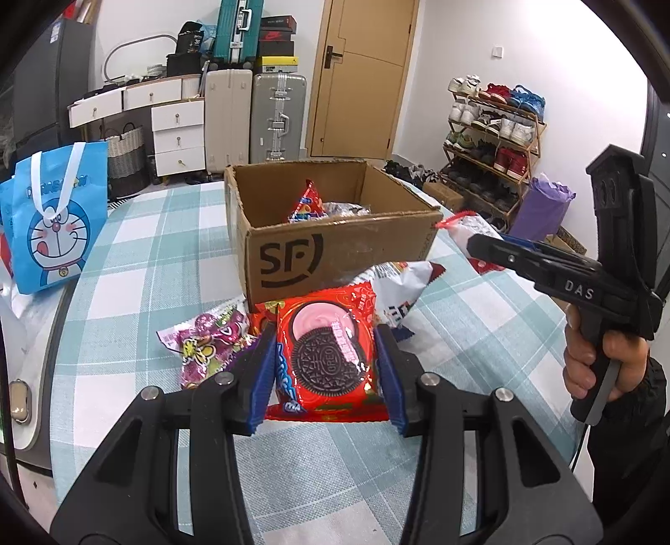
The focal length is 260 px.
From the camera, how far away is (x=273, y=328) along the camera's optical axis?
0.364 feet

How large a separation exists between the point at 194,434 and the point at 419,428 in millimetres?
65

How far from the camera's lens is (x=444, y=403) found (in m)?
0.064

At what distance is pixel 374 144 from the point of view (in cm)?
273.3

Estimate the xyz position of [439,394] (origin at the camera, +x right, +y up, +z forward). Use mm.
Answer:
(36, -43, 69)

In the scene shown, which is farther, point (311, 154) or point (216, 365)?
point (311, 154)

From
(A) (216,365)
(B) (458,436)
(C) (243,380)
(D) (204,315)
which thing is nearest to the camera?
(B) (458,436)

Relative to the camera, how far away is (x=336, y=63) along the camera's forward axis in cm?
196.9

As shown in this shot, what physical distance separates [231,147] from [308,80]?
43.83 inches

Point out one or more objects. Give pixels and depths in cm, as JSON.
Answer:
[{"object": "cookie packet", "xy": [328, 350], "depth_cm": 10.2}, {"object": "cardboard box", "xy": [335, 252], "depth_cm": 22.2}]

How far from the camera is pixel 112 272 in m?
0.254

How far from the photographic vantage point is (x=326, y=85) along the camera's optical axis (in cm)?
209.6

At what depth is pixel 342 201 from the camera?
1.214 feet

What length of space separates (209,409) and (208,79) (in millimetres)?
1824

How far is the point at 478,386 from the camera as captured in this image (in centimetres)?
20.0

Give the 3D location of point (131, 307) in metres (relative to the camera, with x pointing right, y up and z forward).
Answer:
(-0.215, -0.050, 0.220)

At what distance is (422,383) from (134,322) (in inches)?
10.55

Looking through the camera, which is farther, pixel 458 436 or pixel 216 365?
pixel 216 365
